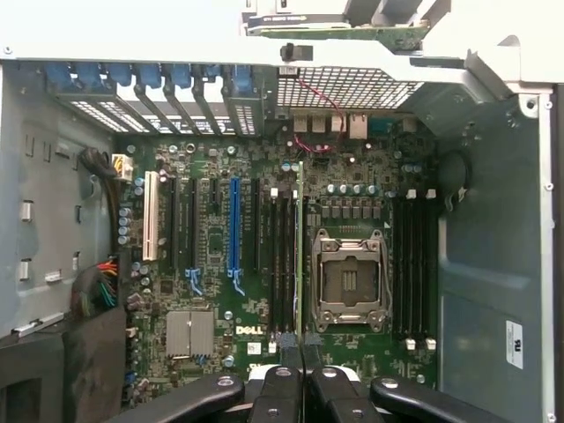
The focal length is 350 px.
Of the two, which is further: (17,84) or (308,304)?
(308,304)

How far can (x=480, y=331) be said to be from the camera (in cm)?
28.3

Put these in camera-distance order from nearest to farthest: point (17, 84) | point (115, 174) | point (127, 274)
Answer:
point (17, 84) → point (115, 174) → point (127, 274)

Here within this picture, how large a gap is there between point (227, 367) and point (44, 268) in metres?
0.19

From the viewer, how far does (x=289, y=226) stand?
347mm

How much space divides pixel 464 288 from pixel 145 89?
1.010 ft

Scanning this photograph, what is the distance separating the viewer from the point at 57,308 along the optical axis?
0.844ft

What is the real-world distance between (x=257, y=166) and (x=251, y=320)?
0.505ft

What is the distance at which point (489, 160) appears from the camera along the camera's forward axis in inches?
10.76

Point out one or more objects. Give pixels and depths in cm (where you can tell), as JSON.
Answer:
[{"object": "ram", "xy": [300, 256]}, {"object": "processor socket", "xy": [343, 273], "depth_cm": 34.8}]

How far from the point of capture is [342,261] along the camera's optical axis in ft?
1.14

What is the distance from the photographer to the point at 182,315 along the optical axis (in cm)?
33.6

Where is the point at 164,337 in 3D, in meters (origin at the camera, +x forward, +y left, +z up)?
(0.341, 0.115, -0.121)

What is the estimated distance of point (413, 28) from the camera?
296 mm

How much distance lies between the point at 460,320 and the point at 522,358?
0.08 m

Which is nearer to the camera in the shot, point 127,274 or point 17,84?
point 17,84

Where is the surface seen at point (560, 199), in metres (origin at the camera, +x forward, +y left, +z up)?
(0.209, -0.170, 0.010)

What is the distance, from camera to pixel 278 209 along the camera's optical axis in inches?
13.65
